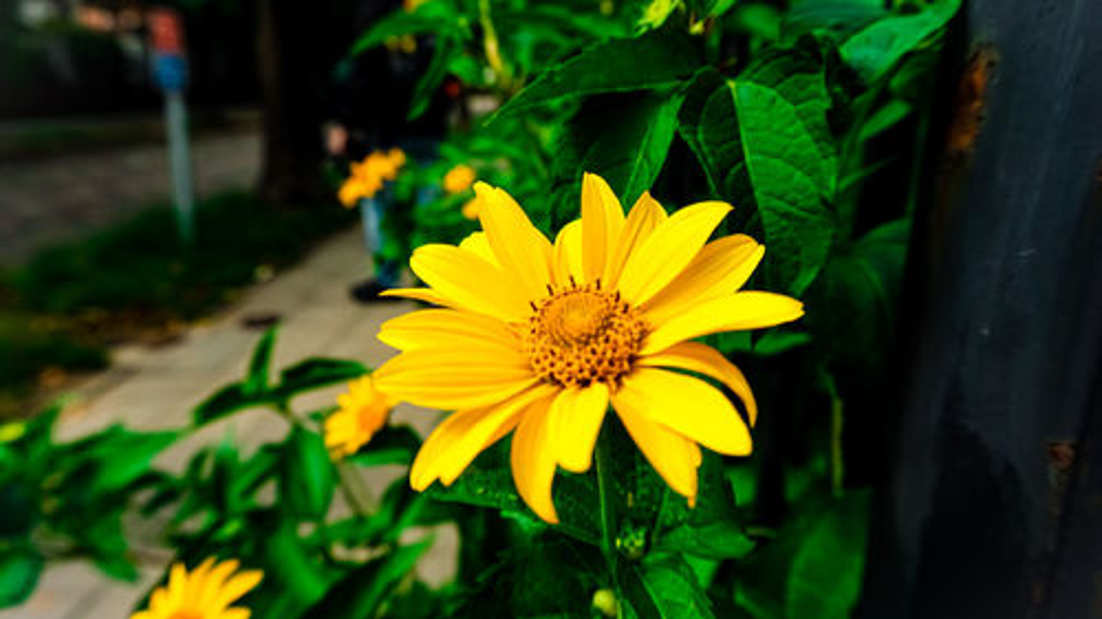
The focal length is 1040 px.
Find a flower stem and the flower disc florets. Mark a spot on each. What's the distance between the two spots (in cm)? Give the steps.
Flower stem: at (607, 505), depth ≈ 17.5 cm
Flower disc florets: at (582, 335), depth ≈ 17.6 cm
Offset in the image plane ≈ 2.9 cm
Depth offset = 17.6 − 17.5 = 0.1 cm
Straight-line distance = √(offset in the image plane² + depth offset²) = √(2.9² + 0.1²) = 2.9 cm
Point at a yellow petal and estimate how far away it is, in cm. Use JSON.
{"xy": [724, 318], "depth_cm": 16.2}
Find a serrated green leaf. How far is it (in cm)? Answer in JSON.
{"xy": [781, 175], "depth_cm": 18.2}
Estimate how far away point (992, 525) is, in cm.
20.5
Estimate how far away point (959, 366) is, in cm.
20.9
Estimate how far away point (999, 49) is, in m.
0.192
